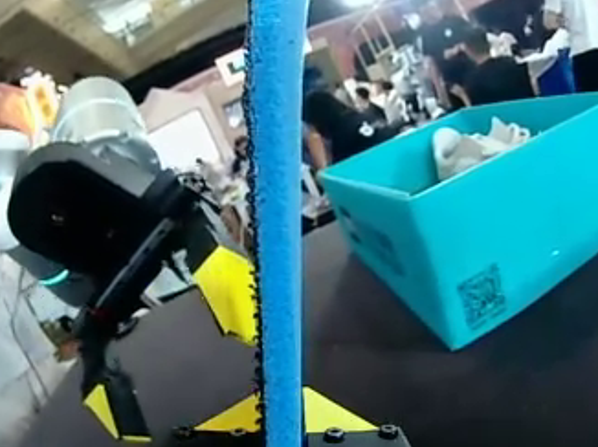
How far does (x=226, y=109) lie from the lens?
643.9cm

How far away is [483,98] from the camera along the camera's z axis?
2409 mm

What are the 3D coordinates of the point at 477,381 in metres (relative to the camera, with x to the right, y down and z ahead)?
(0.137, 0.118, 0.253)

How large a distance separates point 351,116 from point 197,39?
220.62 inches

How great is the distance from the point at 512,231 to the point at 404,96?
4.67 metres

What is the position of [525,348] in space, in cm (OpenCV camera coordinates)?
(18.0, 9.6, 25.6)

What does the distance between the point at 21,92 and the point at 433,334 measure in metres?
5.97

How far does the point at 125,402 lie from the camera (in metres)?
0.18

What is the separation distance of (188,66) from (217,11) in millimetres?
1172

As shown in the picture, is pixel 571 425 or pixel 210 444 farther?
pixel 571 425

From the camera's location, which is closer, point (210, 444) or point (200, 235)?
point (210, 444)

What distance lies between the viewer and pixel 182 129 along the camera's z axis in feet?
21.18

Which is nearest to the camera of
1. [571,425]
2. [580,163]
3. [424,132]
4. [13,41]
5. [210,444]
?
[210,444]

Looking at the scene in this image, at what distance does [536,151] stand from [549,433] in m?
0.21

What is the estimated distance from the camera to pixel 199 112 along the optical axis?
6.49m

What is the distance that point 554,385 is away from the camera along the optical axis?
207 mm

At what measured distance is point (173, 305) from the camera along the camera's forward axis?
0.81 m

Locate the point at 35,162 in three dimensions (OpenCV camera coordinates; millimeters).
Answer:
(-143, -36, 175)

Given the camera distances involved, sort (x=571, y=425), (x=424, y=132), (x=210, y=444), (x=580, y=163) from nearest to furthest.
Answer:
(x=210, y=444)
(x=571, y=425)
(x=580, y=163)
(x=424, y=132)

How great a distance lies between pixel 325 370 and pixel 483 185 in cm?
22.5

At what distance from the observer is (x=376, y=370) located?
12.75 inches

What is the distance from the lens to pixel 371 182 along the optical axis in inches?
24.69
